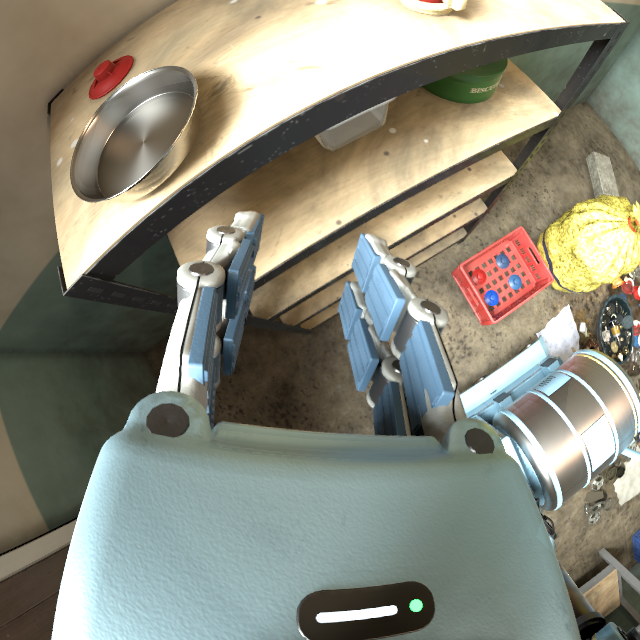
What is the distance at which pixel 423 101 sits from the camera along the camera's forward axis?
0.516m

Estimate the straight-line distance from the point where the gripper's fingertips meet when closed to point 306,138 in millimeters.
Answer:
194

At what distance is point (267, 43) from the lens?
0.243m

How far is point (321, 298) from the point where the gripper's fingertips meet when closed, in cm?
98.3

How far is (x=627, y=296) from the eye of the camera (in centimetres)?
125.2

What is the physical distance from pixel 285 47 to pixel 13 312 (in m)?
1.045

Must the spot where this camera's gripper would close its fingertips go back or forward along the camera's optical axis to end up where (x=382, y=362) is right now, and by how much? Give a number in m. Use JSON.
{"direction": "back", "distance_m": 0.026}

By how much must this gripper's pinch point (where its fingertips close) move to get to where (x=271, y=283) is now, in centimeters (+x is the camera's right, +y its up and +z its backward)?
(-12.3, 8.1, -70.1)

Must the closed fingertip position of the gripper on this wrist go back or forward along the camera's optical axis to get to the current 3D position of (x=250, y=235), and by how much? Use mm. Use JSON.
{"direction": "back", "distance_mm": 24}

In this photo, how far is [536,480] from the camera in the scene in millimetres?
745

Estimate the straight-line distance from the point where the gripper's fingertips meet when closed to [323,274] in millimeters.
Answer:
688

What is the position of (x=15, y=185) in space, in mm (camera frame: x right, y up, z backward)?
(-609, 269, -392)

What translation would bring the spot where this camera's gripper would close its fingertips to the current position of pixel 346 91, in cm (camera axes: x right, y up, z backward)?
(3.0, 18.0, -7.9)

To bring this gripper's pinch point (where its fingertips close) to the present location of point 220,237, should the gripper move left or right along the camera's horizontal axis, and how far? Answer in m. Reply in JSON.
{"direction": "left", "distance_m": 0.030}

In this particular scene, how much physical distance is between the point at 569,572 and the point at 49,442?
2.872 metres

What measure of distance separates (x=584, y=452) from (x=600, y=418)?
11.6 centimetres

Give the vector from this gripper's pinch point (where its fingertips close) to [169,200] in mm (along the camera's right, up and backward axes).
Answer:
(-124, 88, -98)

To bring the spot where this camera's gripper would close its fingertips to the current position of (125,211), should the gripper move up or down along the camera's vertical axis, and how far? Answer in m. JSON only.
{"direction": "up", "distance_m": 0.085}

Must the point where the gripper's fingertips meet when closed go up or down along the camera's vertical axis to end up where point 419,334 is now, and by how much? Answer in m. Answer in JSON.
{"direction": "down", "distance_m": 0.021}

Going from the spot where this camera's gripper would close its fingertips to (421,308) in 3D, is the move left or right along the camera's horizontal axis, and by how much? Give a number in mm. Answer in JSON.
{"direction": "right", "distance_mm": 41}
